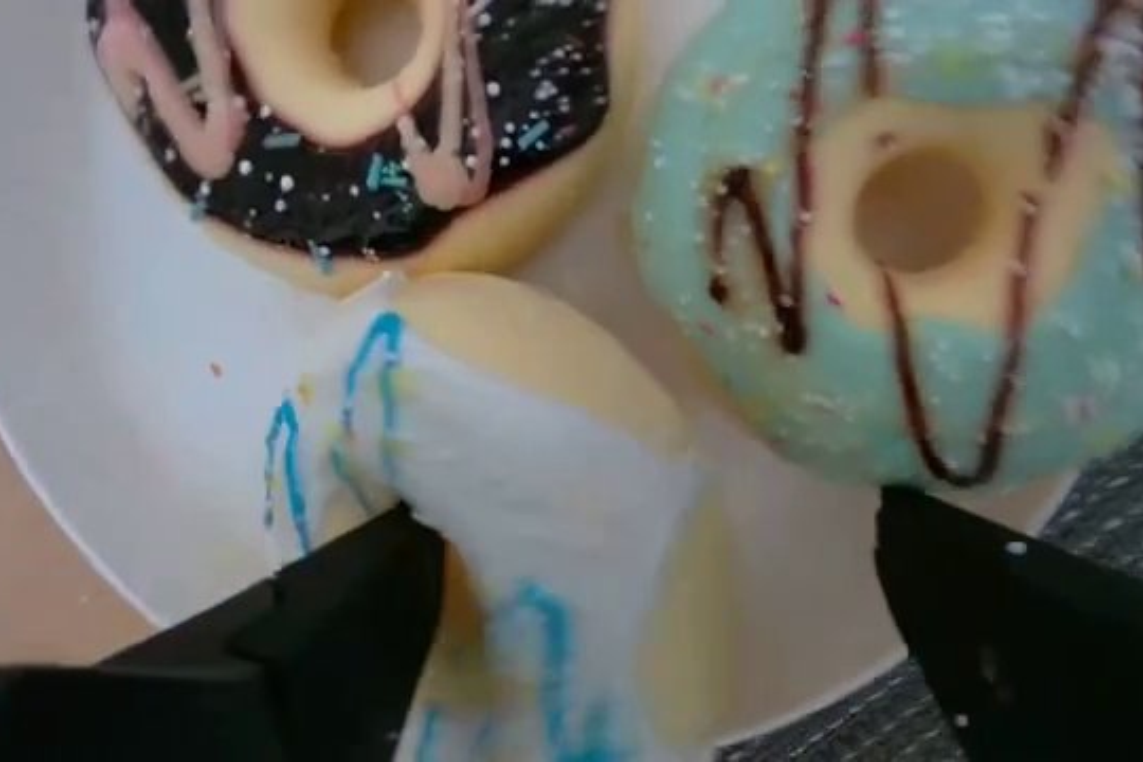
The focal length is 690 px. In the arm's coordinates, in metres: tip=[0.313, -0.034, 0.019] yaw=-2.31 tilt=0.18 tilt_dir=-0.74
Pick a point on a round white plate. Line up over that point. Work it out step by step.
Round white plate: at (58, 403)
Going straight down, the gripper lands at: (655, 508)
Error right in the image ~ -0.103 m
Error up in the image ~ 0.014 m
Image right, in the arm's axes = (cos(yaw), sin(yaw)) = (cos(-2.31), sin(-2.31)) = (-0.674, -0.739)
Image up, in the arm's axes = (-sin(yaw), cos(yaw)) = (0.739, -0.674)
Move = error right * image right + error up * image up = -0.103 * (-0.674, -0.739) + 0.014 * (0.739, -0.674) = (0.080, 0.067) m
New position = tip + move = (0.313, -0.034) + (0.080, 0.067) = (0.393, 0.033) m
Distance to move = sqrt(0.080**2 + 0.067**2) = 0.104 m
Lined up already (within 0.02 m)? 0.104 >= 0.02, so no
